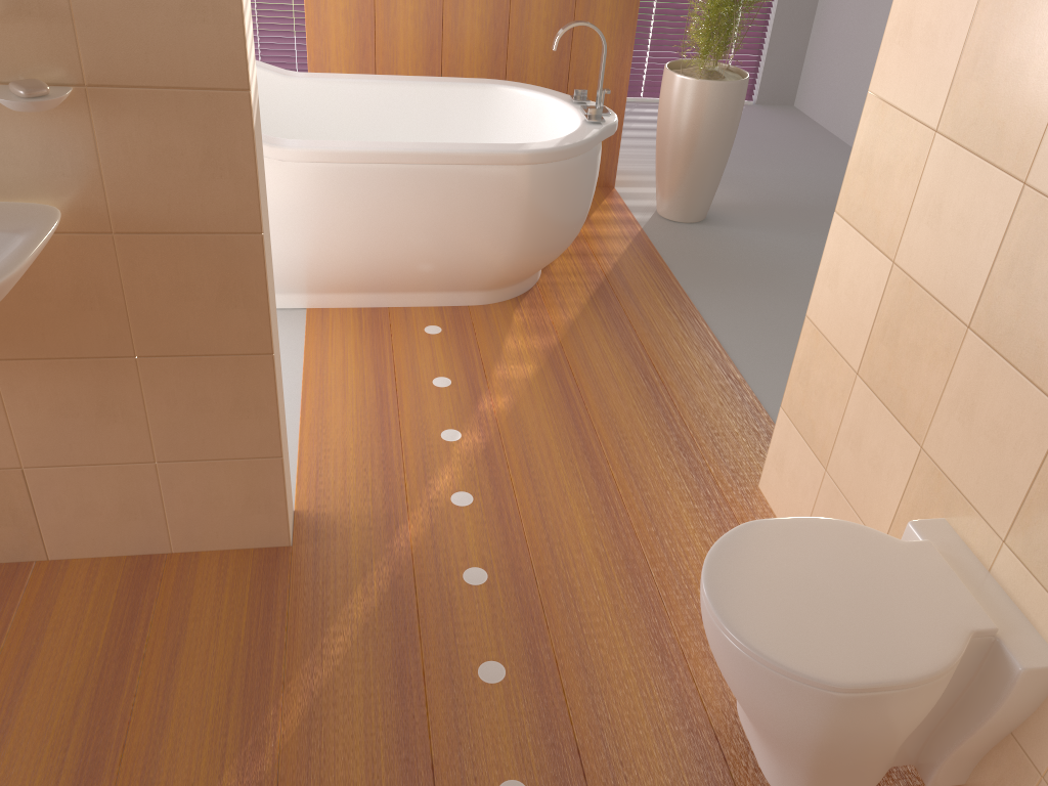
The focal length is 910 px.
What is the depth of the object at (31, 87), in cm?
147.8
